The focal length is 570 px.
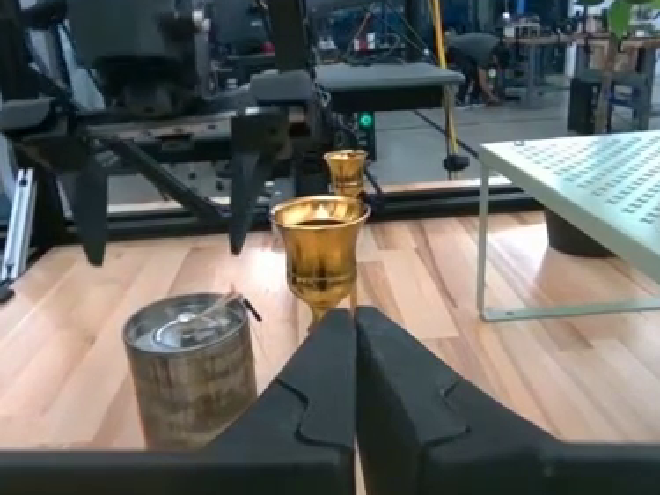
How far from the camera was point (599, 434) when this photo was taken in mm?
364

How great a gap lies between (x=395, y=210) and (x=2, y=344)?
0.49 m

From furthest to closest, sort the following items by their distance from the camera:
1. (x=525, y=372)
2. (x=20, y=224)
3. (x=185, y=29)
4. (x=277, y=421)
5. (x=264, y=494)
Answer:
(x=20, y=224) → (x=525, y=372) → (x=185, y=29) → (x=277, y=421) → (x=264, y=494)

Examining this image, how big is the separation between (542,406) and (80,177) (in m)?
0.33

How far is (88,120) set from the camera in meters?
0.33

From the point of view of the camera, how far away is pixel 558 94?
17.530 ft

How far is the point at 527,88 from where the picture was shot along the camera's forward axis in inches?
206.48

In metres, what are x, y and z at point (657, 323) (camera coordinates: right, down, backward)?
(0.269, 0.062, -0.485)

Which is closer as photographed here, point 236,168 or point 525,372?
point 236,168

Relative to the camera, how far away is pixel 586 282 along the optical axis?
0.56m

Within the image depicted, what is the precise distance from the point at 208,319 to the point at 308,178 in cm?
42.6

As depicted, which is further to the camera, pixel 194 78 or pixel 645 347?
pixel 645 347

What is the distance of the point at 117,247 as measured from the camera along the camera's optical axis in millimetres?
729

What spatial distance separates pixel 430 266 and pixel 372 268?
0.06 m

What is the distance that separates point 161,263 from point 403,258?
0.28 meters

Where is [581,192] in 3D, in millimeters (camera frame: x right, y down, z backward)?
(140, -31, -325)

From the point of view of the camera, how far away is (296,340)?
48.9cm

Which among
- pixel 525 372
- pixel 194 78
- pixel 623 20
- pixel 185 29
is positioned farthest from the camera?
pixel 623 20

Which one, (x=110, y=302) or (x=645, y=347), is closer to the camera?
(x=645, y=347)

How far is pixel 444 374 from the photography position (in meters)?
0.08

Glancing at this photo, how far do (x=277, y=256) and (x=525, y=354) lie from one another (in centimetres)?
31.4

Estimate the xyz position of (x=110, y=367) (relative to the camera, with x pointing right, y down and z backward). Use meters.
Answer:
(-0.180, 0.098, -0.461)

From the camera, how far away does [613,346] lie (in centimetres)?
45.7
